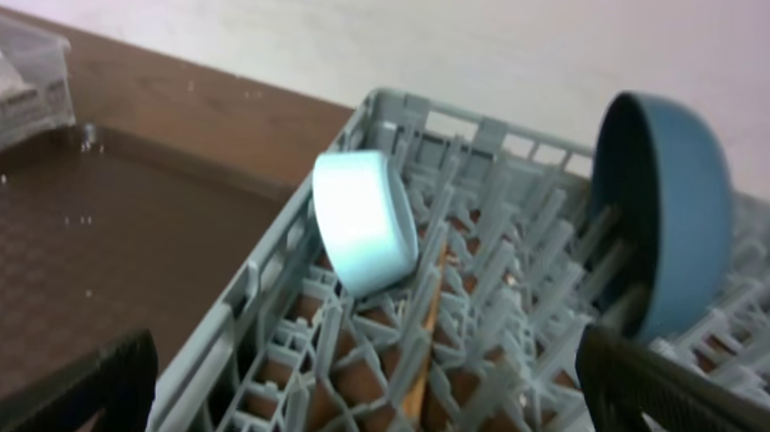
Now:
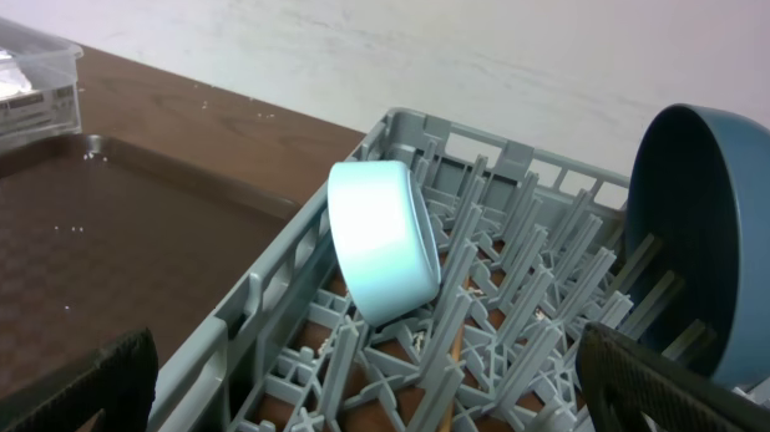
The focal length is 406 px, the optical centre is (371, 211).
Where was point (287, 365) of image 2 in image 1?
[284, 335]
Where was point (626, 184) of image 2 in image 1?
[591, 157]
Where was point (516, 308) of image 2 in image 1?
[486, 276]
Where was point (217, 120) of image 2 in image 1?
[205, 101]
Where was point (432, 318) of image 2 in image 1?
[411, 288]
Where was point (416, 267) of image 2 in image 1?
[394, 249]
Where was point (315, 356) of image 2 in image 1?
[309, 326]
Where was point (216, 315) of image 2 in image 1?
[221, 303]
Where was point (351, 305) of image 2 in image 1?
[338, 284]
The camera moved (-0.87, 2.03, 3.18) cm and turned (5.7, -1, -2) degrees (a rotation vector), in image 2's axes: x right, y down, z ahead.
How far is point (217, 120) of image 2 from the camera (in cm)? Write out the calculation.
In image 1: (205, 101)
Lens distortion: small
With the camera's turn undone = (205, 101) rotated by (-5.7, 1, 2) degrees = (220, 139)
Shift in y = 139 − 120 = 19 px
Pixels from centre = 139 − 211 = -72 px
Depth = (focal length × move down − pixels from centre × move ahead) ÷ shift = (406 × 2.03 − (-72) × 3.18) ÷ 19 = (824.18 − (-228.96)) ÷ 19 = 1053.14 ÷ 19 = 55.4 cm
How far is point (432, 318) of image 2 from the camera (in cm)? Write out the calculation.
In image 1: (411, 288)
Lens distortion: small
With the camera's turn undone = (411, 288) rotated by (-5.7, 1, 2) degrees = (416, 332)
Shift in x = 416 − 432 = -16 px
Pixels from centre = 416 − 371 = 45 px
Depth = (focal length × move right − pixels from centre × move ahead) ÷ shift = (406 × (-0.87) − 45 × 3.18) ÷ (-16) = (-353.22 − 143.1) ÷ (-16) = -496.32 ÷ (-16) = 31.0 cm
